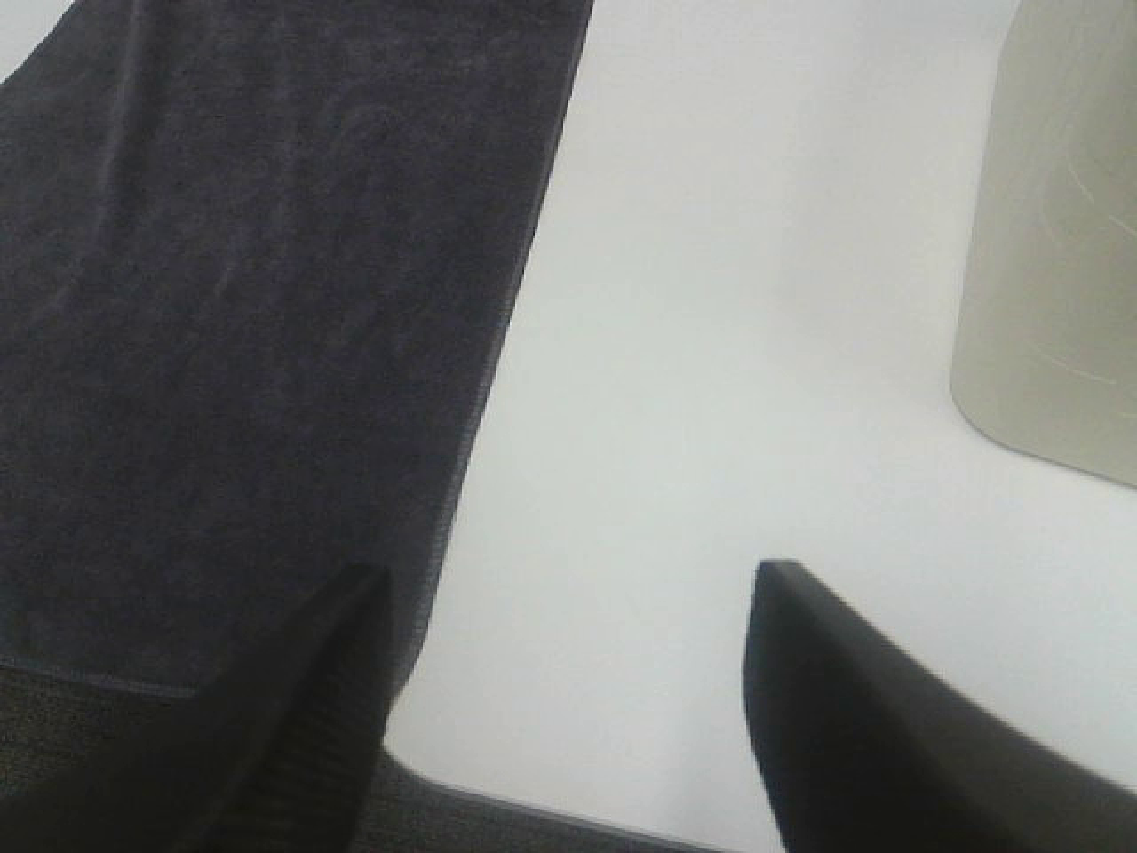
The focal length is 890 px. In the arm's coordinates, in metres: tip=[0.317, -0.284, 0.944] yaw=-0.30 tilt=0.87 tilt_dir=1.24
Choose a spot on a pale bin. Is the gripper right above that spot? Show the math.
Pale bin: at (1065, 267)
Going straight down, the gripper lands at: (531, 788)
Gap right in the picture ≈ 0.178 m
Gap up in the picture ≈ 0.157 m
Picture right, in the arm's axes = (cos(yaw), sin(yaw)) = (cos(-0.30), sin(-0.30)) = (0.955, -0.296)
Picture up, in the arm's axes = (-sin(yaw), cos(yaw)) = (0.296, 0.955)
Move = gap right * picture right + gap up * picture up = 0.178 * (0.955, -0.296) + 0.157 * (0.296, 0.955) = (0.216, 0.097) m
New position = tip + move = (0.317, -0.284) + (0.216, 0.097) = (0.533, -0.187) m
Length of the move = sqrt(0.216^2 + 0.097^2) = 0.237 m
Lined up (within 0.02 m)? 0.237 >= 0.02, so no
